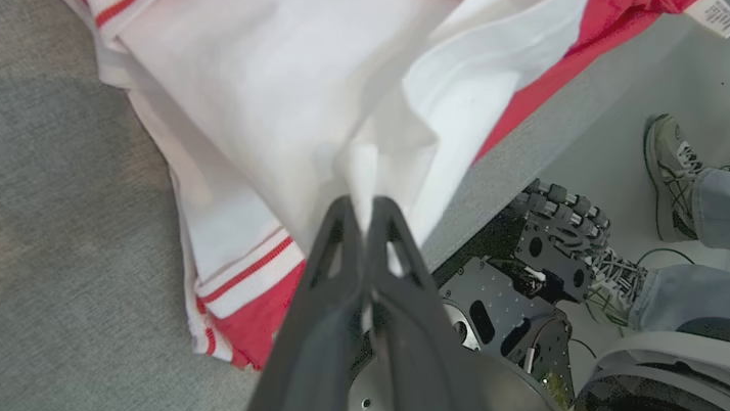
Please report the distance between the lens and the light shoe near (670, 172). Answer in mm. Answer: 984 millimetres
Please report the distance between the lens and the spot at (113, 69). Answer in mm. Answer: 155 millimetres
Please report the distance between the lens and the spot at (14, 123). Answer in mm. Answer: 153 millimetres
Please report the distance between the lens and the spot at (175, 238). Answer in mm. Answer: 191 millimetres
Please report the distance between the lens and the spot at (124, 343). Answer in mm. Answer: 188 millimetres
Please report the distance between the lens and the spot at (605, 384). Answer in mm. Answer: 384 millimetres
